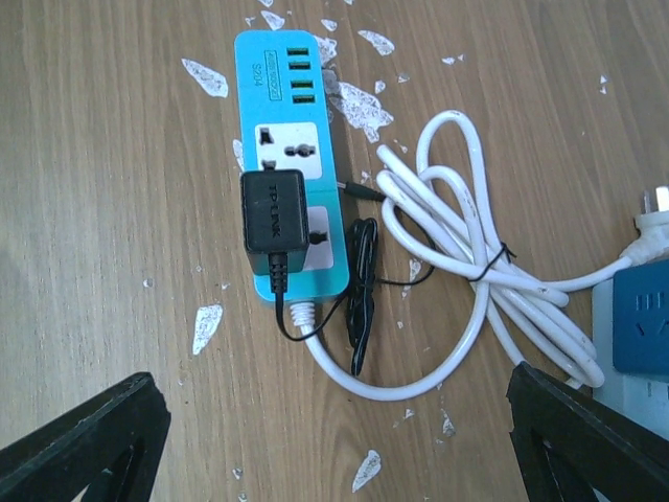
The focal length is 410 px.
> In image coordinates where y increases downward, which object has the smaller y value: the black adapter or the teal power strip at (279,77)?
the teal power strip
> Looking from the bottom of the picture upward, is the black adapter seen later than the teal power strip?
no
